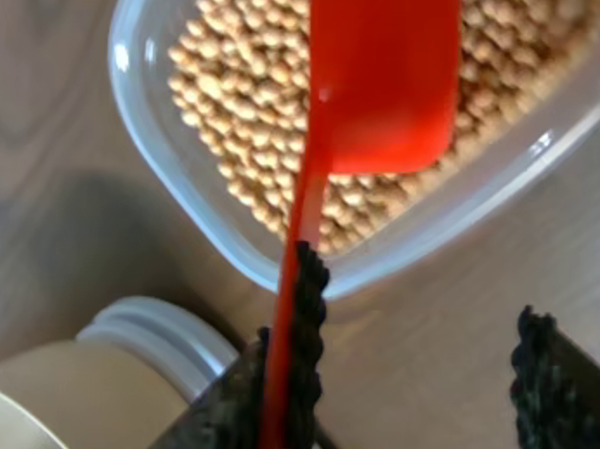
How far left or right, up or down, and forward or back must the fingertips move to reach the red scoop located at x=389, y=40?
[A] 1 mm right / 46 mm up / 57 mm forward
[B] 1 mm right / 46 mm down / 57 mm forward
A

